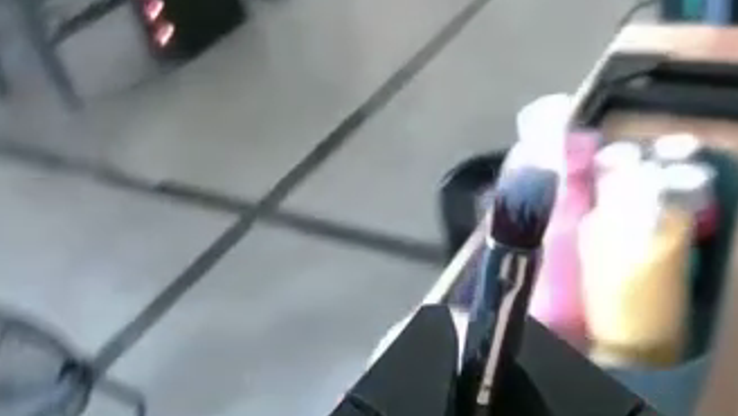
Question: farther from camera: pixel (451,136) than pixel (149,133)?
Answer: Nope

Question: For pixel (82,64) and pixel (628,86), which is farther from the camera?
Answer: Pixel (82,64)

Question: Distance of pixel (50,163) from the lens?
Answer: 297 cm

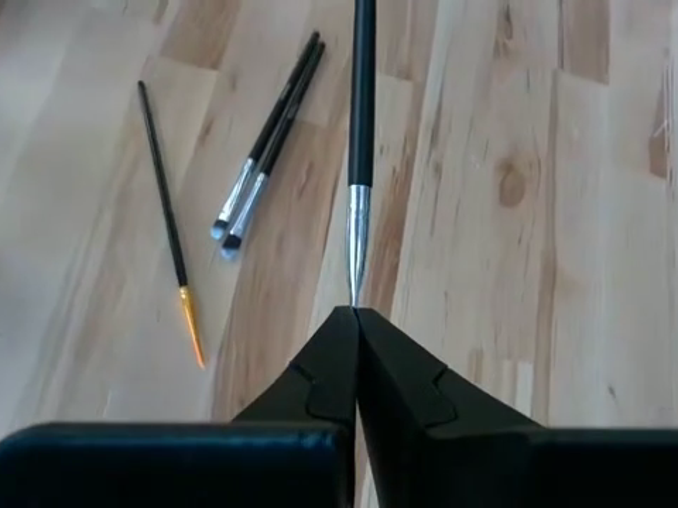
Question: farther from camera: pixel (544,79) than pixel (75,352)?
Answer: Yep

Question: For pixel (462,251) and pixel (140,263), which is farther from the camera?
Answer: Pixel (462,251)

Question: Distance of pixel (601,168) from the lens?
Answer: 32 cm

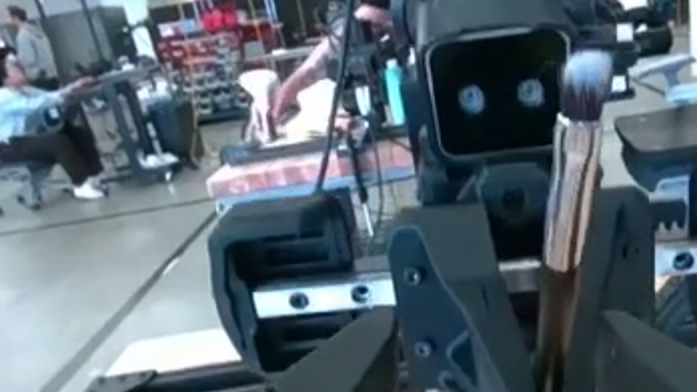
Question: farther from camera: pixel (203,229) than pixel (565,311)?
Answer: Yep

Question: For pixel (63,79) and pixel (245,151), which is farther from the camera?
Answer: Pixel (63,79)

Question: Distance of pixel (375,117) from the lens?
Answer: 160 cm

